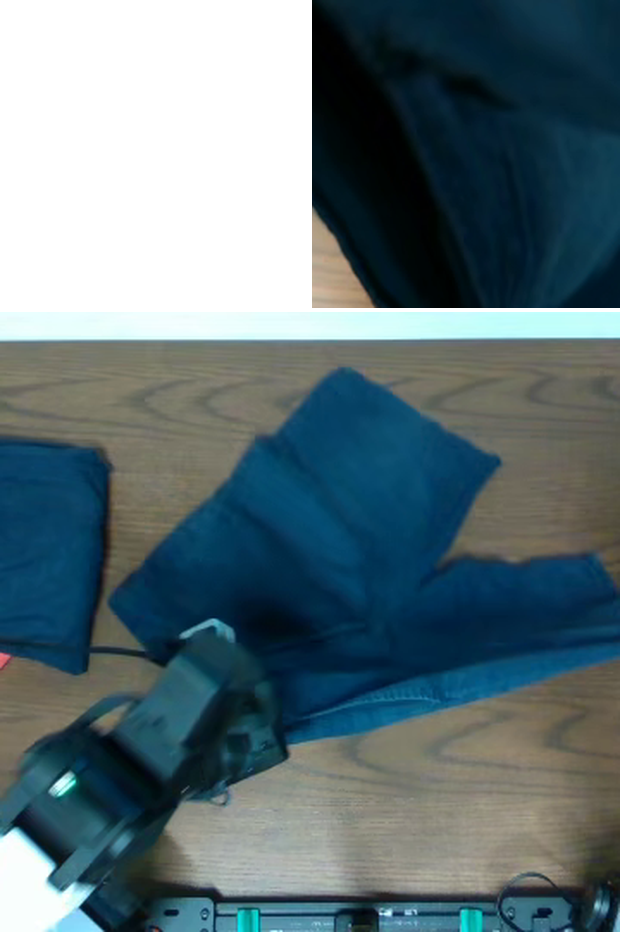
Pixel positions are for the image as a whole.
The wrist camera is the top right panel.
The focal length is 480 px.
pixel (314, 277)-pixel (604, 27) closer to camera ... pixel (314, 277)
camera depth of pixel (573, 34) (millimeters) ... 339
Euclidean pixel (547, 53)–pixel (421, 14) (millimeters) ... 91
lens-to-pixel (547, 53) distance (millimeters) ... 326
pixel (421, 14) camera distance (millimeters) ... 285
